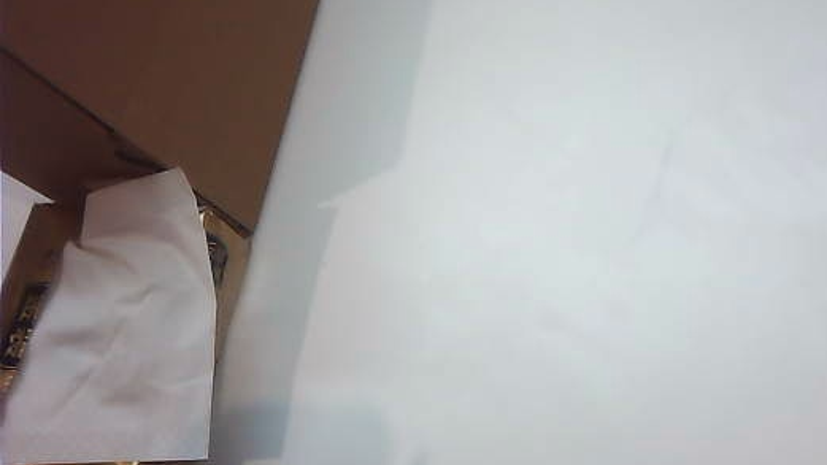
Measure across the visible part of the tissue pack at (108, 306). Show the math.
True size ~ 12.4 cm
Endpoints: (108, 186), (108, 461)
Apparent size = 461 - 186 = 275 px
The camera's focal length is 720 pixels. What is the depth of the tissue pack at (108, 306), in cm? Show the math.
Distance = focal length * true size / apparent size = 720 * 12.4 / 275 = 32.5 cm
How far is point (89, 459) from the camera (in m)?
0.303
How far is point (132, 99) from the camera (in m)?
0.315
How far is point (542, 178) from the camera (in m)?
0.381
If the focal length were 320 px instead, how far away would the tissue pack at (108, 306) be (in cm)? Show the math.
Distance = focal length * true size / apparent size = 320 * 12.4 / 275 = 14.4 cm
